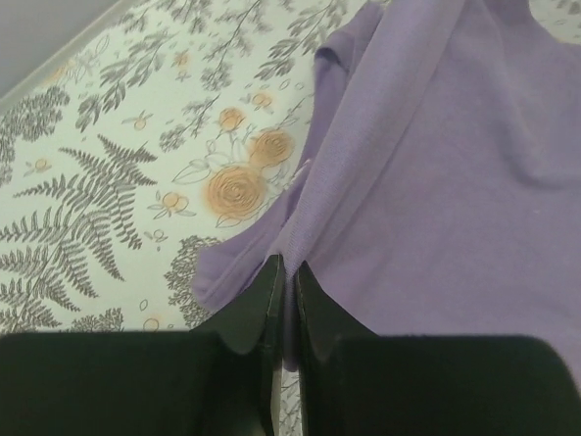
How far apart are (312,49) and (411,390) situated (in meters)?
0.30

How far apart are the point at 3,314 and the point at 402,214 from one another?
0.25 meters

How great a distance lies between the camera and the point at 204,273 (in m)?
0.23

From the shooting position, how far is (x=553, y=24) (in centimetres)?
30.1

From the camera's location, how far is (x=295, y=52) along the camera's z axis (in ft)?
0.97

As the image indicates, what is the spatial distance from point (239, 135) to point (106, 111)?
10.2 cm

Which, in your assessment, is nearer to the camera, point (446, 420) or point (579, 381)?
point (446, 420)

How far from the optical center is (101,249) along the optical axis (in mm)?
243

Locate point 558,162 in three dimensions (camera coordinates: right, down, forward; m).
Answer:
(0.165, -0.034, 0.233)

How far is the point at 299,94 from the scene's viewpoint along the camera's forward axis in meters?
0.28

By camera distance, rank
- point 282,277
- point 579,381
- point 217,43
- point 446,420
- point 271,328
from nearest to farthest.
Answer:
point 446,420, point 271,328, point 282,277, point 579,381, point 217,43

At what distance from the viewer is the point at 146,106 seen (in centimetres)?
28.2

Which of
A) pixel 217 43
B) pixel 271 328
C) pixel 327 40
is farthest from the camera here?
pixel 217 43

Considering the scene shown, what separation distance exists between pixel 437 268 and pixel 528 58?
0.16m

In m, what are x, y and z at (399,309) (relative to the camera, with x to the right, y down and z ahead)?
(0.060, 0.050, 0.210)

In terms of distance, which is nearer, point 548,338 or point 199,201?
point 548,338

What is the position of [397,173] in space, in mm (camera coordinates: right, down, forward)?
(64, -26, 228)

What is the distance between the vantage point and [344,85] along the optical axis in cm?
27.3

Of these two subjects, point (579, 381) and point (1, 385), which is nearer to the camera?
point (1, 385)

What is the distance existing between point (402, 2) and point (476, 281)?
15.0cm

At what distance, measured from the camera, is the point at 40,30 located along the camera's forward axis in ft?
0.98

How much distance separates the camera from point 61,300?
0.23m

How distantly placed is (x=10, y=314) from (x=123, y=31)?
0.23m
